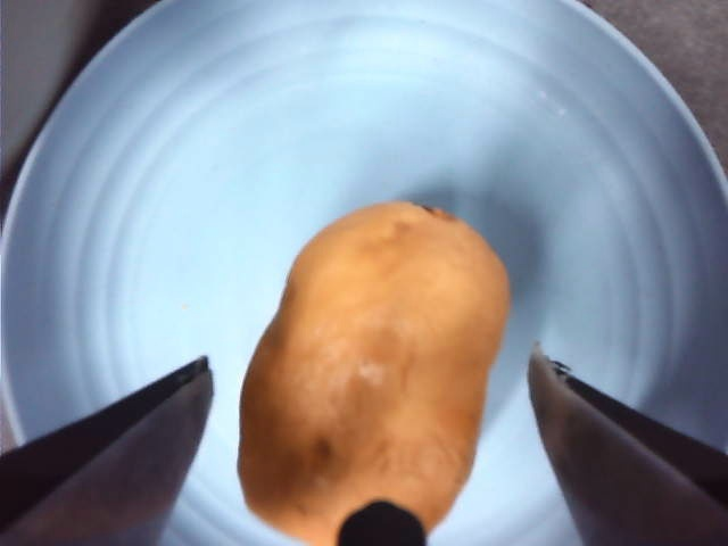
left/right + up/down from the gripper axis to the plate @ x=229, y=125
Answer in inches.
It's 1.7 in to the left and 2.3 in up.
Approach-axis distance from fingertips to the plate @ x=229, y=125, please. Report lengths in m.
Around 0.043 m forward.
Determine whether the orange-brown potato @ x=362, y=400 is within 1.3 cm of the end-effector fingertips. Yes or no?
No
